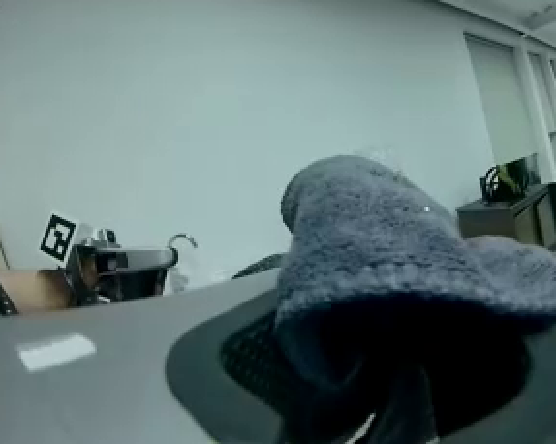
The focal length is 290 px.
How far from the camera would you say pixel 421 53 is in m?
2.02

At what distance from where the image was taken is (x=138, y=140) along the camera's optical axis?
1.53 metres

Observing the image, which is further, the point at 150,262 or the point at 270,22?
the point at 270,22

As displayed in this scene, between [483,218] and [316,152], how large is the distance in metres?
1.34

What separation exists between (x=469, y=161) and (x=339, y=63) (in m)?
1.52

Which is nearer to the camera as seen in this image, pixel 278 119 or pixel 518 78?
pixel 278 119

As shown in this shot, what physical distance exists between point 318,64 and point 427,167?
116.2 cm

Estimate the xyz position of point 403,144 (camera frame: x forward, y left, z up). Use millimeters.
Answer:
(1987, -914, 546)

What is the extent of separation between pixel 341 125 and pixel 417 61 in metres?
1.03

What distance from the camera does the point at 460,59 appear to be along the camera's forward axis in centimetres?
219.3

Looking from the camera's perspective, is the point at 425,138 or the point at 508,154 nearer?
the point at 425,138

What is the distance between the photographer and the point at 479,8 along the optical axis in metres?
2.05

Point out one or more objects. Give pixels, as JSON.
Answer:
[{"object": "cloth", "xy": [413, 260]}]

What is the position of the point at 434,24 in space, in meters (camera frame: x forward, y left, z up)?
(2.075, -1.421, 1.858)

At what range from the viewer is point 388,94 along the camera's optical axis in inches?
75.89

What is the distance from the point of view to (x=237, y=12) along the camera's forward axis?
1.59m

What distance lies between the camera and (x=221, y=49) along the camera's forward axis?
1589 mm

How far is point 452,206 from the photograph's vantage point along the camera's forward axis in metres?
2.15
